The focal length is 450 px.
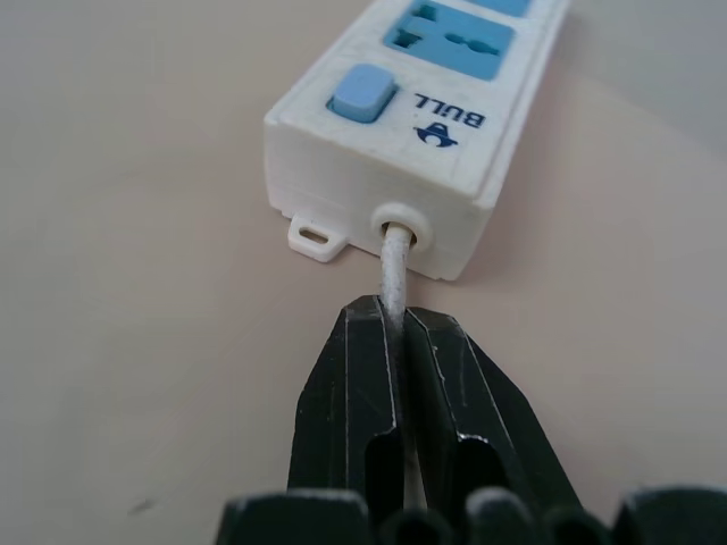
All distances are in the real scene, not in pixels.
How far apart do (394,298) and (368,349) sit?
28mm

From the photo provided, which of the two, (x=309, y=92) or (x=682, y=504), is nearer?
(x=682, y=504)

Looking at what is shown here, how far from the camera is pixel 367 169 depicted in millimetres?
108

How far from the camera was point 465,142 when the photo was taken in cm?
11.0

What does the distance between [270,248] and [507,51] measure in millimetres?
106

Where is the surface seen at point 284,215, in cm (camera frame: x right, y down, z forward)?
(-2.3, -1.8, 14.1)

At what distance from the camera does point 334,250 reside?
0.14 metres

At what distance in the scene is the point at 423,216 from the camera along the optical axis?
0.11m

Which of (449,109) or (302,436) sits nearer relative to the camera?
(302,436)

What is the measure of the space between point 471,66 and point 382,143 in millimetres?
47

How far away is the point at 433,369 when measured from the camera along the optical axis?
0.07 m

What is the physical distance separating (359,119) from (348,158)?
10 mm

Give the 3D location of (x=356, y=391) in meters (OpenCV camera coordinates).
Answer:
(0.000, 0.017, 0.065)

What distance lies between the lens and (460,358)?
7.1 cm

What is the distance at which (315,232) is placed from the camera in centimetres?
13.8

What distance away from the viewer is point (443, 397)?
0.07 m

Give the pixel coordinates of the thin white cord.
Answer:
[392, 266]

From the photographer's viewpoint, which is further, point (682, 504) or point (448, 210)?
point (448, 210)
